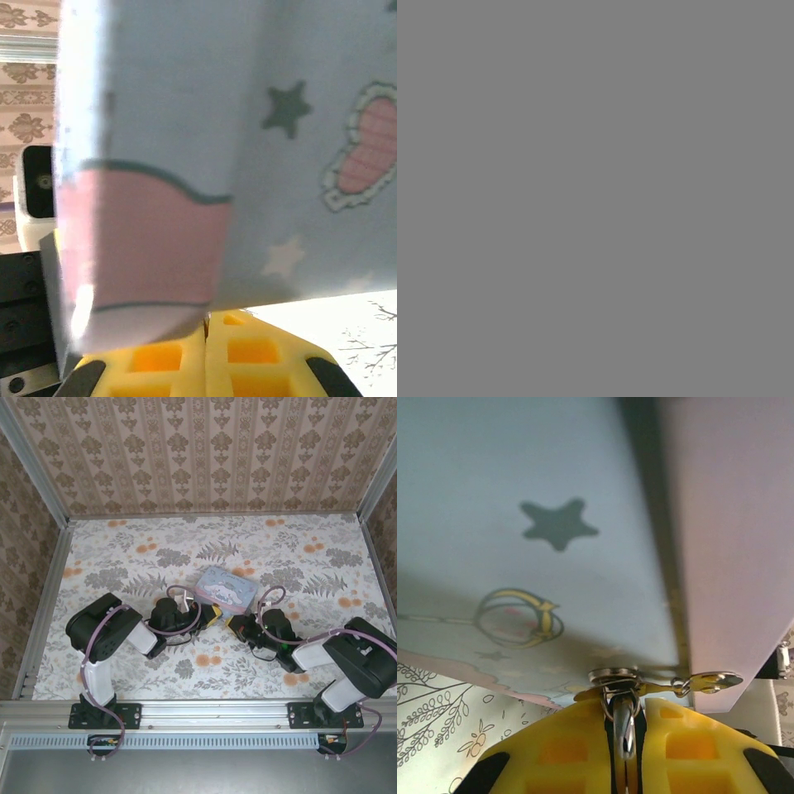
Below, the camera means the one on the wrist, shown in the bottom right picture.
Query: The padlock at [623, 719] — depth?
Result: Depth: 6.8 cm.
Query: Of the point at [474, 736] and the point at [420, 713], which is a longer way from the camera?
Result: Farther: the point at [474, 736]
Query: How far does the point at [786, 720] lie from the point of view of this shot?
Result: Roughly 60.0 cm from the viewpoint.
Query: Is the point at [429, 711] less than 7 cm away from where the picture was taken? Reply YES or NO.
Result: NO
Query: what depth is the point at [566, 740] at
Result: Roughly 7.2 cm from the viewpoint.
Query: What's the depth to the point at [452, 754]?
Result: It's 11.4 cm away.
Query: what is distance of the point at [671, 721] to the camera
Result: It's 7.4 cm away.
